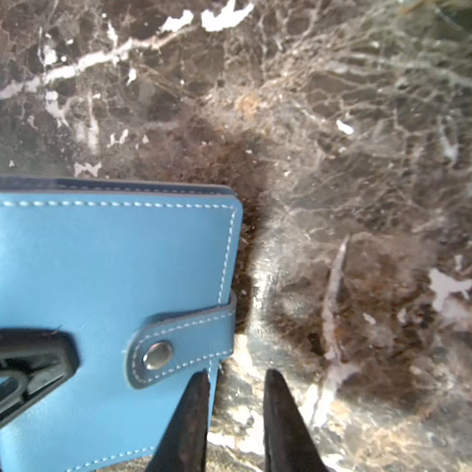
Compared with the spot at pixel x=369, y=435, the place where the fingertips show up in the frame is higher.
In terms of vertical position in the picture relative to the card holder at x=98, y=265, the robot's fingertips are further down.
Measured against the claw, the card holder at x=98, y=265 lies left.
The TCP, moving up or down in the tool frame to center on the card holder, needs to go 3.7 centimetres up.
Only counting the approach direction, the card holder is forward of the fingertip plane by 1.1 centimetres.
